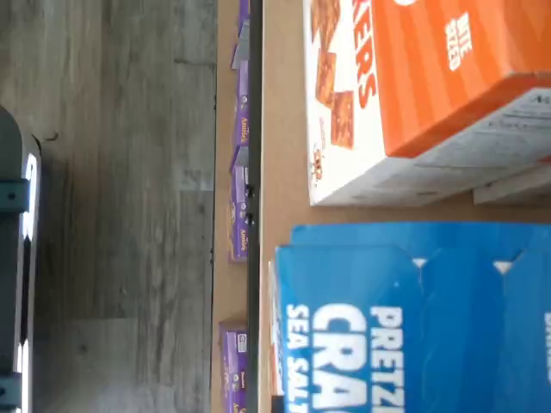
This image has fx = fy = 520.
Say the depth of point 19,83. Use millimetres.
I'd estimate 1004 mm.
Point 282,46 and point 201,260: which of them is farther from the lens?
Point 201,260 is further.
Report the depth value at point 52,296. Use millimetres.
Roughly 963 mm from the viewpoint.
